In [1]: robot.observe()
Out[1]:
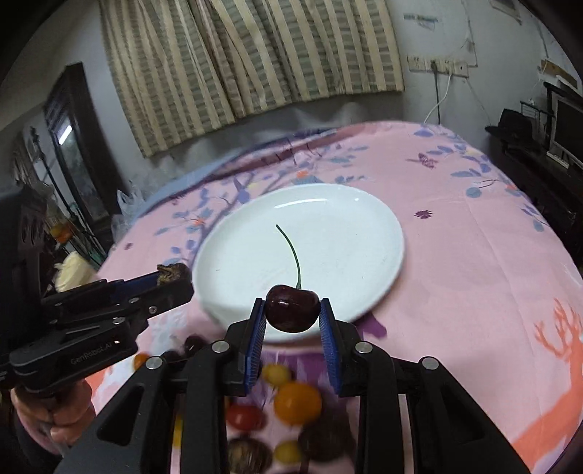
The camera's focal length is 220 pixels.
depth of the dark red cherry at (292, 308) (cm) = 10.9
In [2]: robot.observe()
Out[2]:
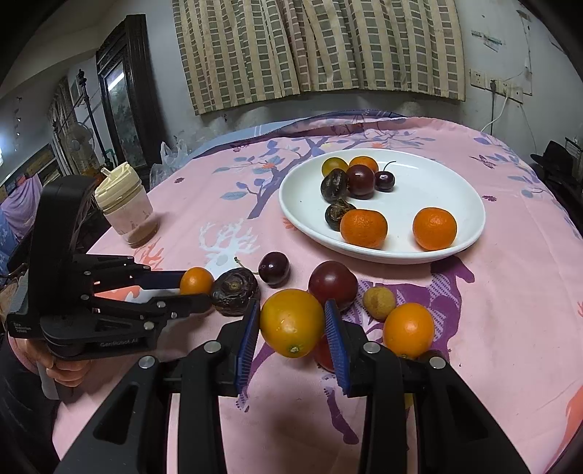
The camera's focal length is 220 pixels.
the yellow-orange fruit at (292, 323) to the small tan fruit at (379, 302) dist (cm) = 7.5
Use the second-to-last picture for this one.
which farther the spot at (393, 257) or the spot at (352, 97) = spot at (352, 97)
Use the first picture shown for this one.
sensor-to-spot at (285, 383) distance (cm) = 16.1
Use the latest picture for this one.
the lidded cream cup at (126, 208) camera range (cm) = 25.6
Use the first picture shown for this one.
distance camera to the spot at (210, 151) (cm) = 109.4
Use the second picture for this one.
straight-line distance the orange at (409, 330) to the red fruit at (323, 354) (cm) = 5.7
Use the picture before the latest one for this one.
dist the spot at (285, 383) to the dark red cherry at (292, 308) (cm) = 9.6
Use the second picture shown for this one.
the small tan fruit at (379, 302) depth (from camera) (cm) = 15.0
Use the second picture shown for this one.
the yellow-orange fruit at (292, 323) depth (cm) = 10.9
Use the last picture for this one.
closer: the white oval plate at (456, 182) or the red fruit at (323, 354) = red fruit
